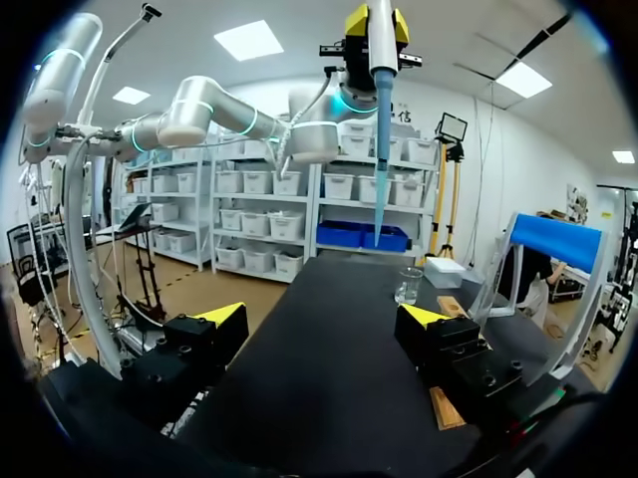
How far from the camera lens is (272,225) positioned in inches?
77.51

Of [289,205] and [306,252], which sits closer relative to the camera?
[306,252]

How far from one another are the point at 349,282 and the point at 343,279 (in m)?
0.03

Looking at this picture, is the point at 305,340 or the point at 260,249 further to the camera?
the point at 260,249

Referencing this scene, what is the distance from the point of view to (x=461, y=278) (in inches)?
22.08

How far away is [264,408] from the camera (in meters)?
0.19

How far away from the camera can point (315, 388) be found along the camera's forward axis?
232 mm

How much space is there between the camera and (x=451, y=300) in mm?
327

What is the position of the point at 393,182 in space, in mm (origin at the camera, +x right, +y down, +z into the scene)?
(642, -463, 1828)

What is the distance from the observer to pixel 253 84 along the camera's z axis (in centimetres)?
234.2

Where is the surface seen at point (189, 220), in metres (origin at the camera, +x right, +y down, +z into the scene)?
(-2.016, -0.187, 2.720)

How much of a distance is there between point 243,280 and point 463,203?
9.173ft

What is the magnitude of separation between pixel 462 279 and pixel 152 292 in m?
2.49

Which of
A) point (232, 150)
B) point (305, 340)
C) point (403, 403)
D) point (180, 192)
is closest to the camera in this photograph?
point (403, 403)

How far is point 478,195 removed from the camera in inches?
83.57

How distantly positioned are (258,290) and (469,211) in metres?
2.65

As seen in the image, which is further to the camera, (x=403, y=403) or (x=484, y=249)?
(x=484, y=249)

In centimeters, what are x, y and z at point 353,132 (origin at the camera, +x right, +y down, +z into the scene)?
(29.1, -97.4, 187.3)

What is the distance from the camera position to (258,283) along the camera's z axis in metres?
2.22

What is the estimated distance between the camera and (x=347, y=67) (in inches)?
8.89

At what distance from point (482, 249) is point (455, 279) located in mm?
2382

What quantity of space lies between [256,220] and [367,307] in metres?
1.76

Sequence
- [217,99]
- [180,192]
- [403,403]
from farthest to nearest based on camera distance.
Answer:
[180,192], [217,99], [403,403]
